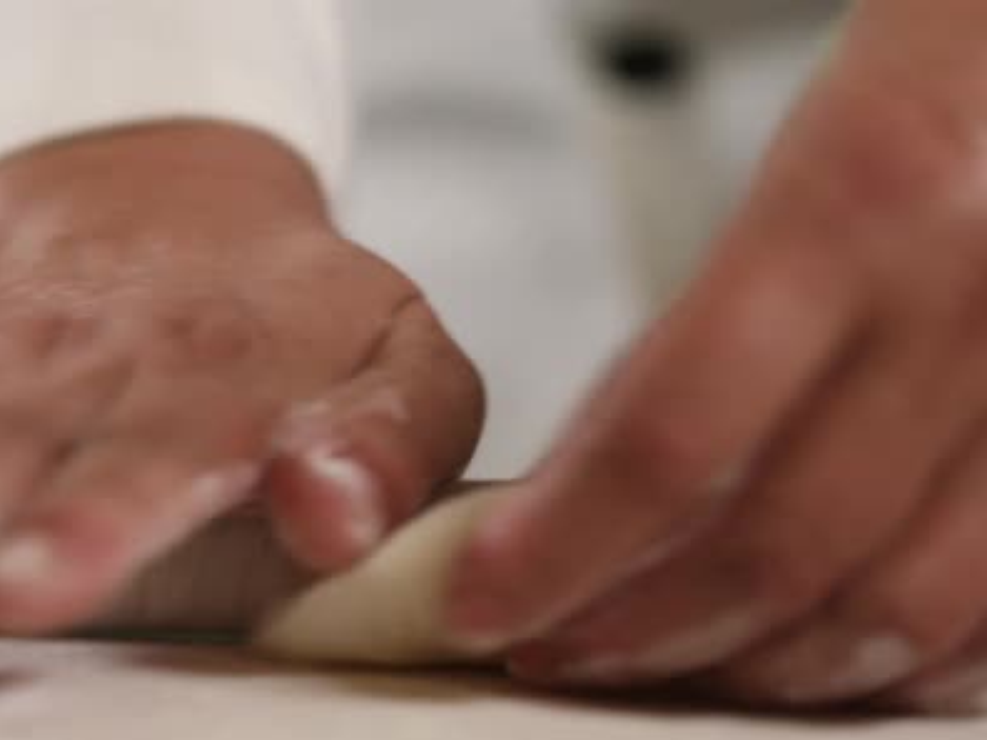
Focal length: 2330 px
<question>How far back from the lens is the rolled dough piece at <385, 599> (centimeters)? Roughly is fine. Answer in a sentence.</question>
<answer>The estimated depth of the rolled dough piece at <385, 599> from the camera is 37 cm.</answer>
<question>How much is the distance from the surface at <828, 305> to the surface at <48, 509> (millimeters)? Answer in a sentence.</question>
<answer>The estimated distance from the surface at <48, 509> to the surface at <828, 305> is 124 mm.</answer>
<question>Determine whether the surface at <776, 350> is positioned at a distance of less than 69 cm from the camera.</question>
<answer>yes</answer>
